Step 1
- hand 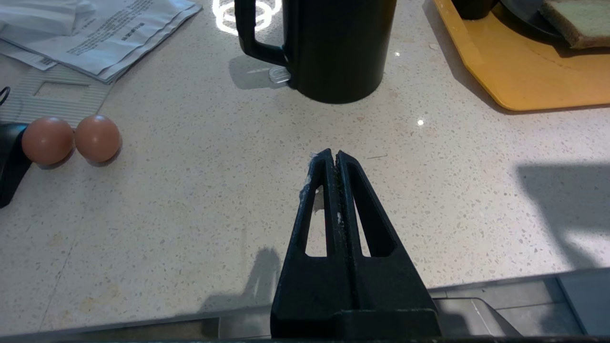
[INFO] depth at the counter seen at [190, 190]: 13.6 inches
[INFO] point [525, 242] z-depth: 12.1 inches
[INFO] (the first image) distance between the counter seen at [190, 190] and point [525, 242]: 14.1 inches
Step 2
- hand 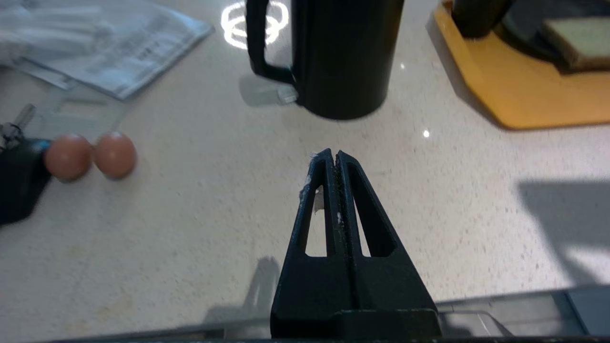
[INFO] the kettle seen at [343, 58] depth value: 13.4 inches
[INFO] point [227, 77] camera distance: 18.6 inches
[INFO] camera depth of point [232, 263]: 12.7 inches
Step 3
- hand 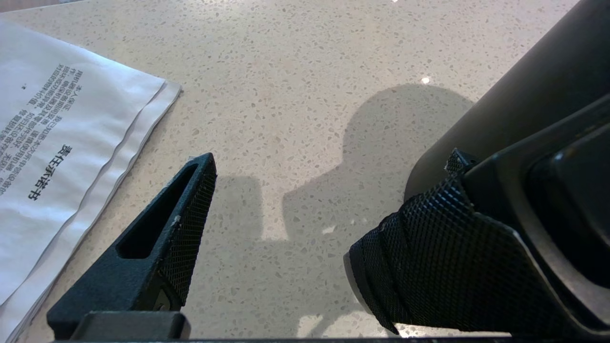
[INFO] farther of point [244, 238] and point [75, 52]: Point [75, 52]
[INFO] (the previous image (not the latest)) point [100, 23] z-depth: 21.0 inches
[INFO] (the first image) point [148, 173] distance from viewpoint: 14.1 inches
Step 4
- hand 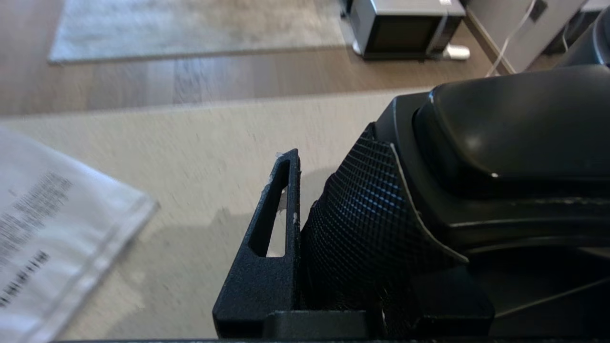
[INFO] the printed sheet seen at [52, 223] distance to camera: 11.3 inches
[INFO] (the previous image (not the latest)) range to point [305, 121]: 9.9 inches
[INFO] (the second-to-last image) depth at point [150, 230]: 3.3 inches
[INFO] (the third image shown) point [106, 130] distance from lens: 9.7 inches
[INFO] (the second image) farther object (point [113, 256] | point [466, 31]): Point [466, 31]
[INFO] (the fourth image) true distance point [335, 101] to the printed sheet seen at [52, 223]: 13.1 inches
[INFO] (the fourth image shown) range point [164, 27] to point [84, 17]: 17.9 inches
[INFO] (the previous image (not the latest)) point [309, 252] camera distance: 8.6 inches
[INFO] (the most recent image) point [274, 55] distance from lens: 67.0 inches
